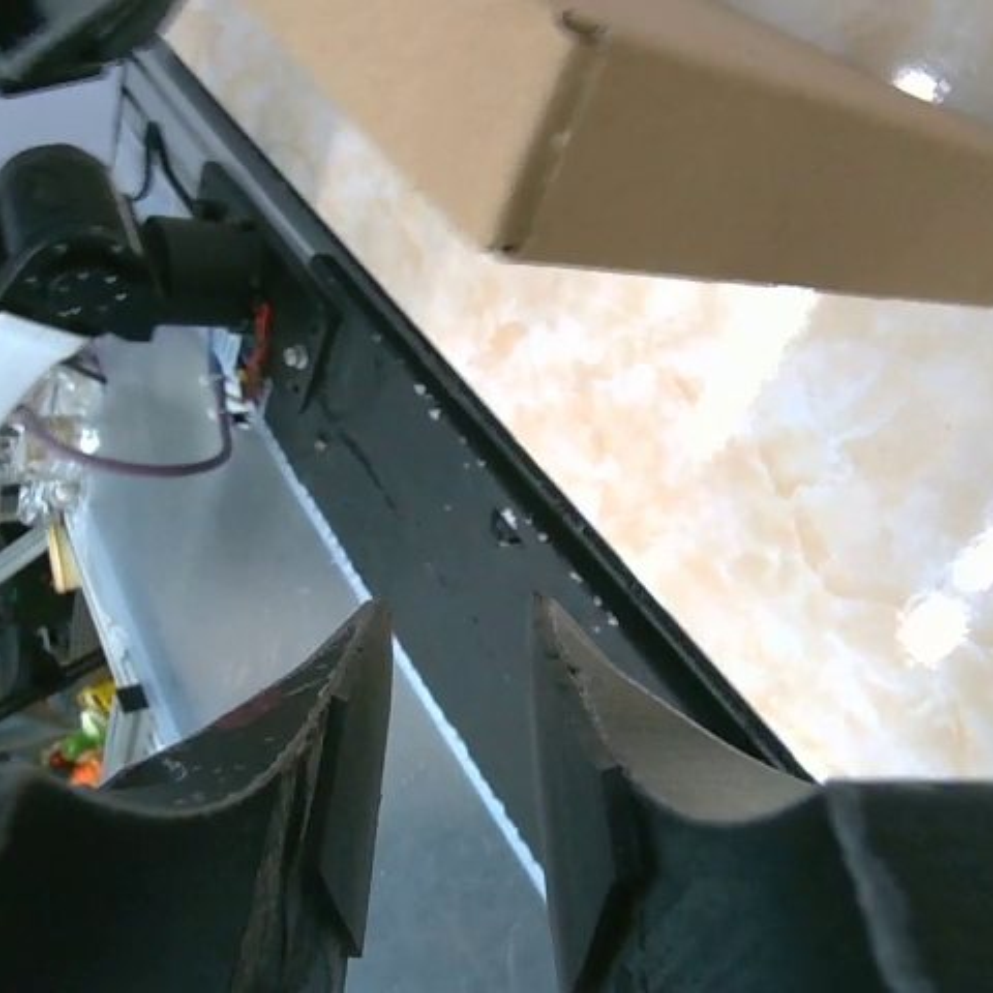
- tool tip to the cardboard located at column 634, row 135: 0.08 m.
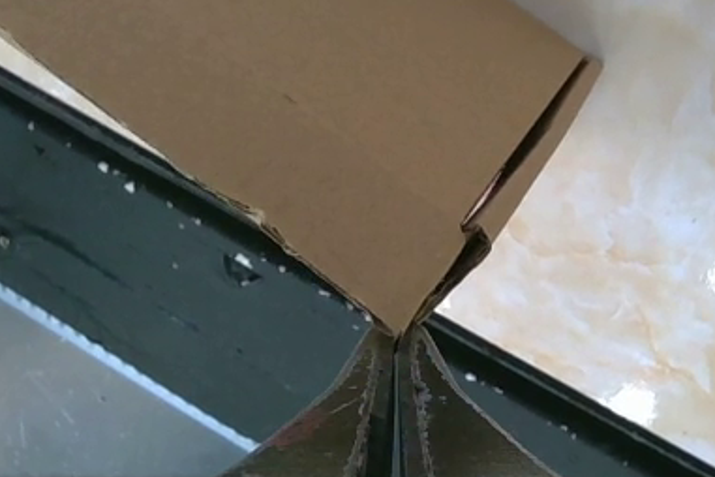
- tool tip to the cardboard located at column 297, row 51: 0.08 m.
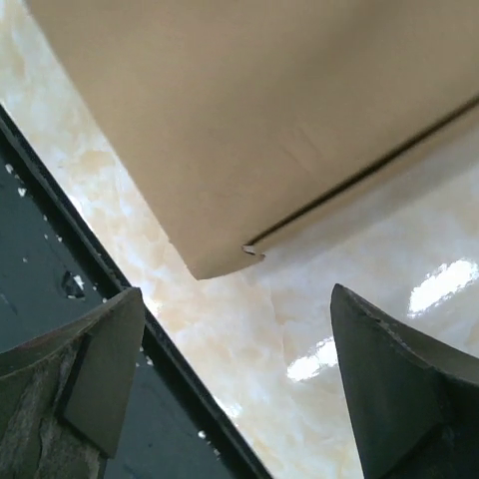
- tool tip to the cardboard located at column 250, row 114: 0.07 m.
